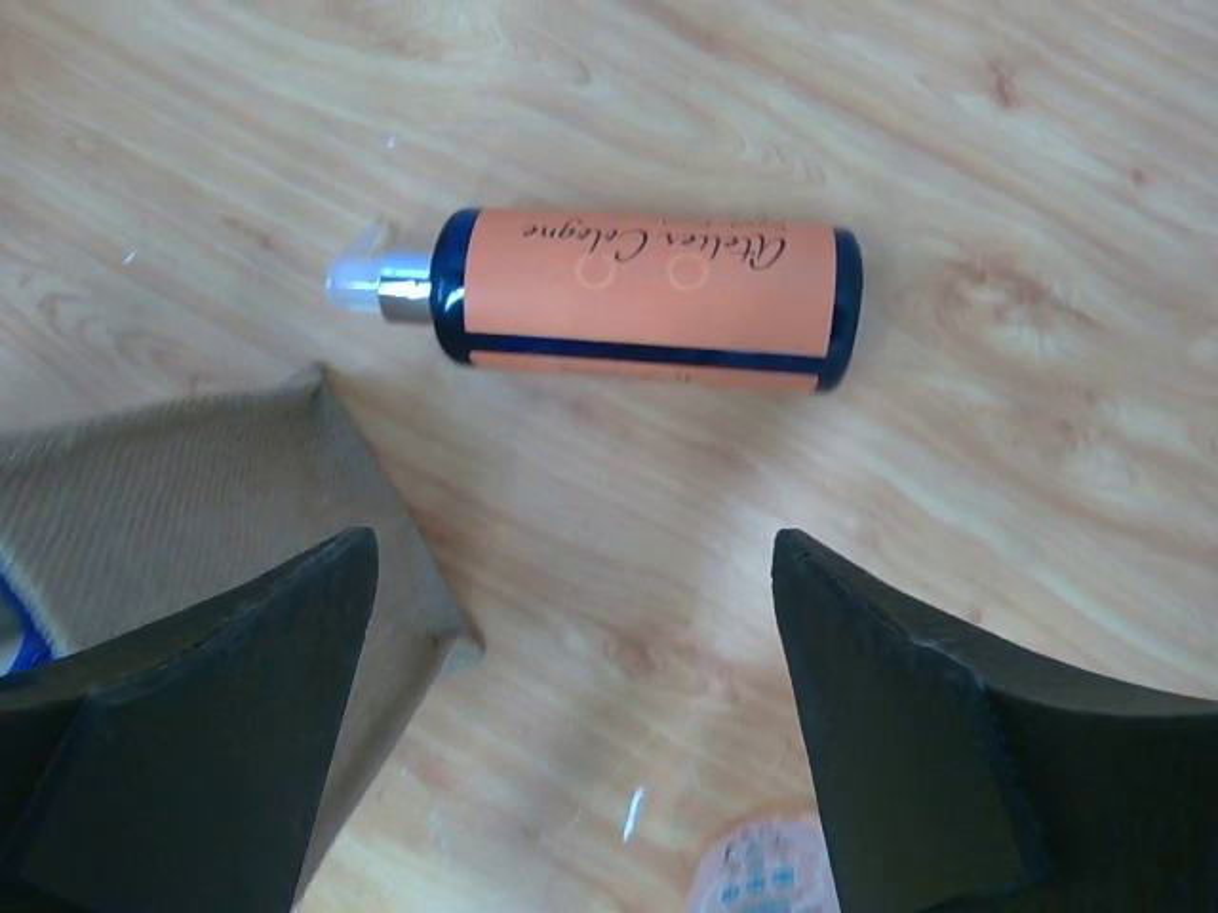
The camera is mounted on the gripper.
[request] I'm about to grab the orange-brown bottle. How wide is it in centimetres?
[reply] 5.1 cm
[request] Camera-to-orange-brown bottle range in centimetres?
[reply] 22.9 cm
